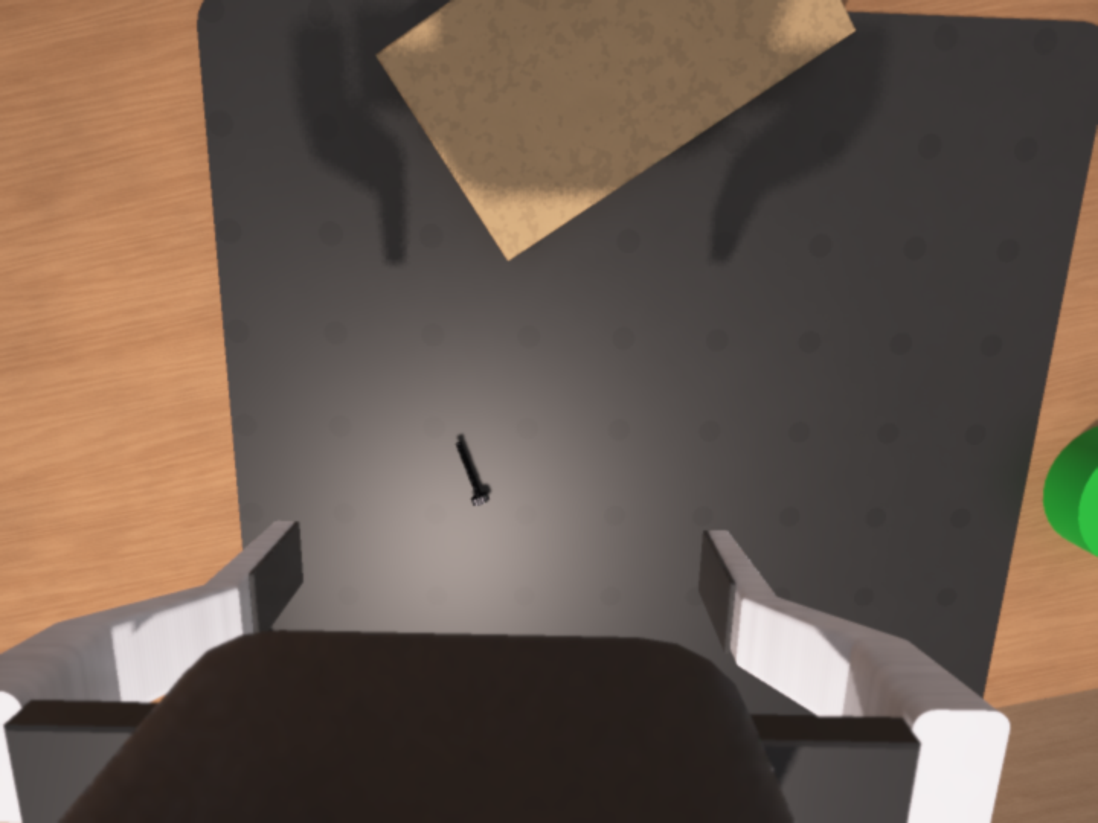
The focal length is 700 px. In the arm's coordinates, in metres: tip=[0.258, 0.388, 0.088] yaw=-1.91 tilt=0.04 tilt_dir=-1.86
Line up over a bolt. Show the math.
Bolt: pixel (478, 494)
Spot straight below the gripper: (509, 426)
Offset right in the image ≈ -0.011 m
Offset up in the image ≈ -0.026 m
Image right, in the arm's axes = (cos(yaw), sin(yaw)) = (cos(-1.91), sin(-1.91)) = (-0.333, -0.943)
Image up, in the arm's axes = (-sin(yaw), cos(yaw)) = (0.943, -0.333)
Move = offset right * image right + offset up * image up = -0.011 * (-0.333, -0.943) + (-0.026) * (0.943, -0.333) = (-0.021, 0.019) m
New position = tip + move = (0.258, 0.388) + (-0.021, 0.019) = (0.237, 0.407) m
Length of the move = sqrt((-0.021)^2 + 0.019^2) = 0.028 m
Lined up before moving (within 0.02 m)? 0.028 >= 0.02, so no
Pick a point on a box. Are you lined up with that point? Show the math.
Box: pixel (587, 90)
Spot straight below the gripper: (509, 426)
Offset right in the image ≈ 0.024 m
Offset up in the image ≈ 0.118 m
Image right, in the arm's axes = (cos(yaw), sin(yaw)) = (cos(-1.91), sin(-1.91)) = (-0.333, -0.943)
Image up, in the arm's axes = (-sin(yaw), cos(yaw)) = (0.943, -0.333)
Move = offset right * image right + offset up * image up = 0.024 * (-0.333, -0.943) + 0.118 * (0.943, -0.333) = (0.103, -0.062) m
New position = tip + move = (0.258, 0.388) + (0.103, -0.062) = (0.361, 0.326) m
Length of the move = sqrt(0.103^2 + (-0.062)^2) = 0.120 m
Lined up (within 0.02 m)? 0.120 >= 0.02, so no
